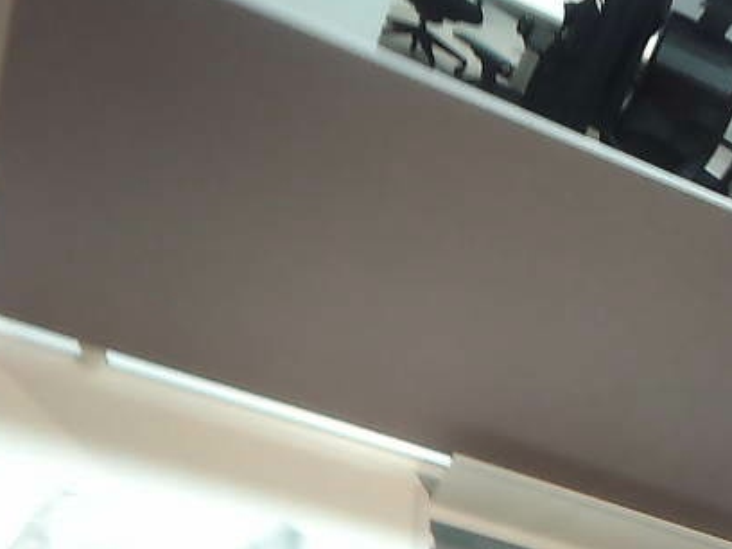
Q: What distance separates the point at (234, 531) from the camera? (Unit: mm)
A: 632
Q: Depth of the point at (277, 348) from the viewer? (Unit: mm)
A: 700
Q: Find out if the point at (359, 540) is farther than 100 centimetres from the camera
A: no
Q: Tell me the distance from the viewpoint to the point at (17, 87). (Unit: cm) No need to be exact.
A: 60
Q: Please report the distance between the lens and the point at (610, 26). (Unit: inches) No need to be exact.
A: 107
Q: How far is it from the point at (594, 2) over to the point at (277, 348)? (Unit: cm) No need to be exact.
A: 239
